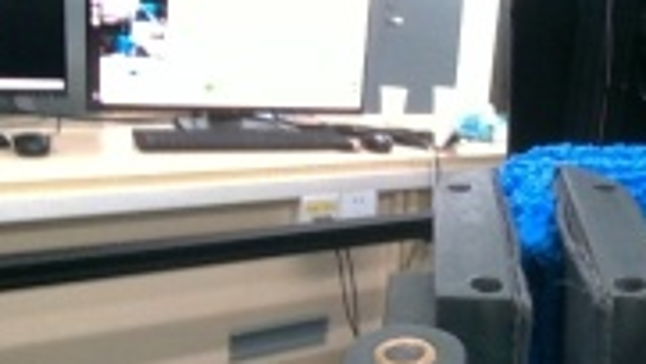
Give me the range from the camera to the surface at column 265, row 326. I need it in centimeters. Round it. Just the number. 154
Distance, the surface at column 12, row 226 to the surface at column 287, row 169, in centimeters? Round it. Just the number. 48
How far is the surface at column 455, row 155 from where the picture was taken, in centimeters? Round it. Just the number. 167
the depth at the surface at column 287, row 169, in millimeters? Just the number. 1497
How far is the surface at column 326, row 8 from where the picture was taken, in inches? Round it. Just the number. 70
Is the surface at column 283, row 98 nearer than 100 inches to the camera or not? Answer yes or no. Yes
